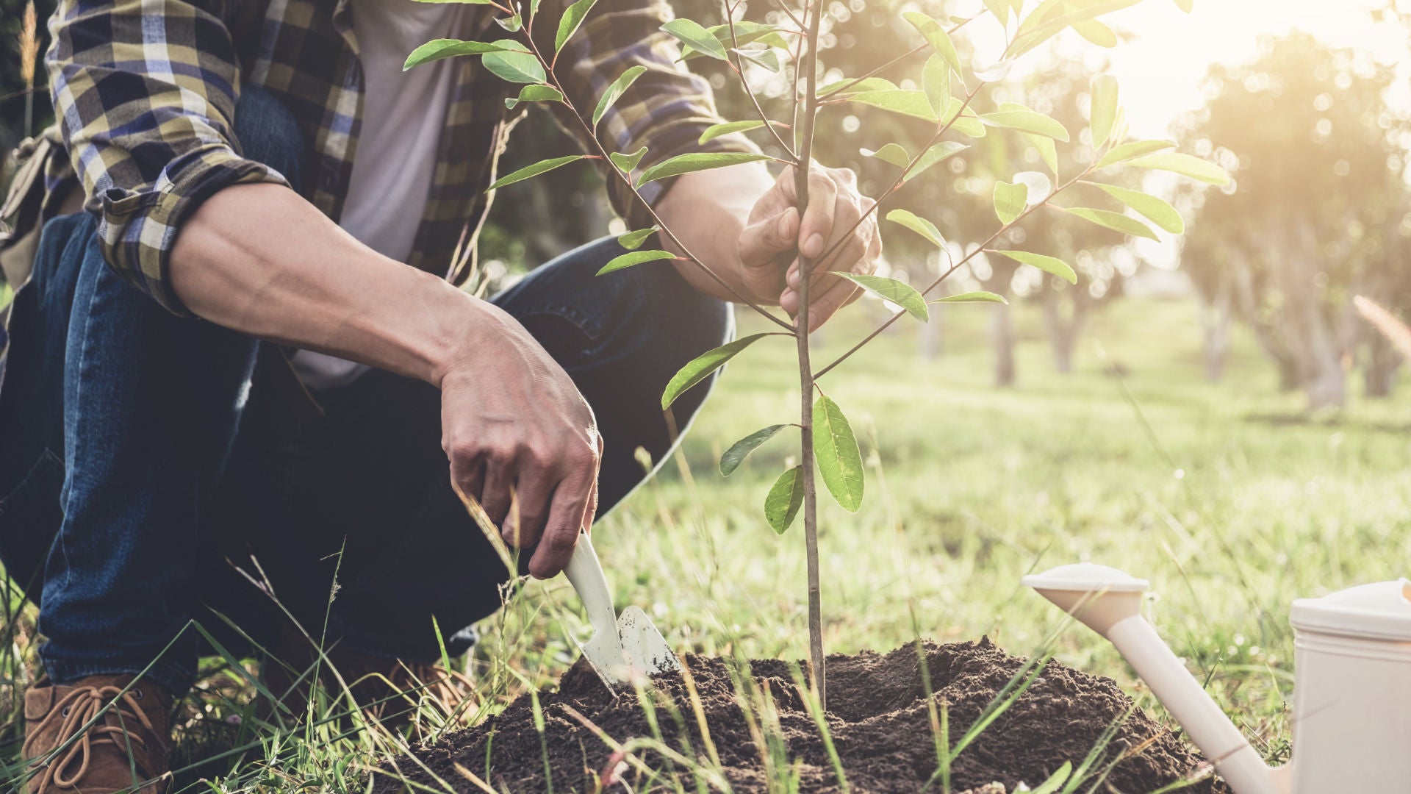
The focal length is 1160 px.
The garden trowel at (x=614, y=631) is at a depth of 84.1 centimetres.
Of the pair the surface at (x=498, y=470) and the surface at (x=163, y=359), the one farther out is the surface at (x=163, y=359).
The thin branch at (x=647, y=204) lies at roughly 83.1 centimetres from the camera.
